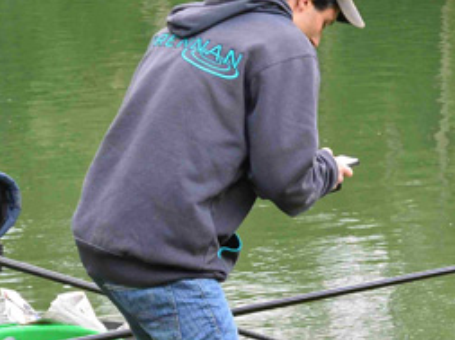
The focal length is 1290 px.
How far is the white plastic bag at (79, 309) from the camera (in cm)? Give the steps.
Opposite edges: (44, 313), (107, 329)
True size: about 19.9 cm
Size in the image = sqrt((107 - 44)^2 + (329 - 313)^2) = 65 px
Distance from the camera = focal length * true size / size in the image = 1290 * 19.9 / 65 = 394.9 cm
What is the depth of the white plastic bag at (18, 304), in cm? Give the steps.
Opposite edges: (0, 288), (34, 323)
True size: about 15.1 cm
Size in the image = sqrt((34 - 0)^2 + (323 - 288)^2) = 49 px
Distance from the camera = focal length * true size / size in the image = 1290 * 15.1 / 49 = 397.5 cm
